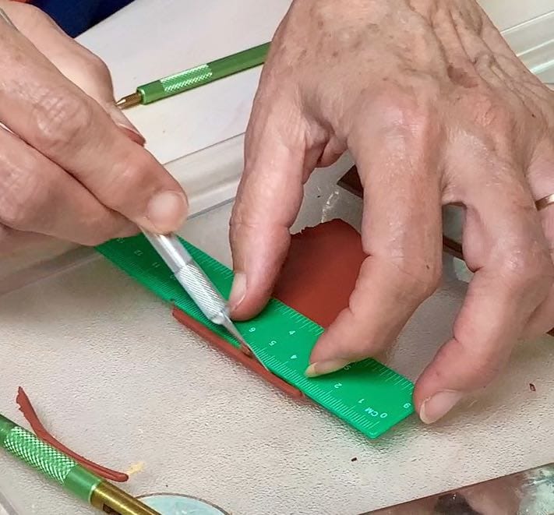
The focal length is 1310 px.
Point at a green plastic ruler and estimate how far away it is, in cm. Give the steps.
Position in the image: (279, 342)
Endpoints: (108, 241), (405, 417)
Apparent span = √((405 - 108)² + (417 - 241)²) = 345 px
True span ≈ 12.6 cm
Distance = focal length · true span / apparent span = 1310 · 12.6 / 345 = 47.8 cm
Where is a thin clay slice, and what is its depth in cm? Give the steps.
Position in the image: (60, 446)
Endpoints: (15, 401), (122, 482)
Apparent span = √((122 - 15)² + (482 - 401)²) = 134 px
True span ≈ 4.7 cm
Distance = focal length · true span / apparent span = 1310 · 4.7 / 134 = 45.9 cm
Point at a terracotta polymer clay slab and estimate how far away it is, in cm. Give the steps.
Position in the image: (306, 285)
Endpoints: (230, 355), (358, 234)
Apparent span = √((358 - 230)² + (355 - 234)²) = 176 px
True span ≈ 6.8 cm
Distance = focal length · true span / apparent span = 1310 · 6.8 / 176 = 50.6 cm
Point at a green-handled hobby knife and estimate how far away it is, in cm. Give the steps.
Position in the image: (196, 77)
Endpoints: (117, 104), (268, 49)
Apparent span = √((268 - 117)² + (104 - 49)²) = 161 px
True span ≈ 7.7 cm
Distance = focal length · true span / apparent span = 1310 · 7.7 / 161 = 62.7 cm
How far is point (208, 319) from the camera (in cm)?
49.2
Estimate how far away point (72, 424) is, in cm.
46.6
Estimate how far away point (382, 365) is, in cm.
47.5
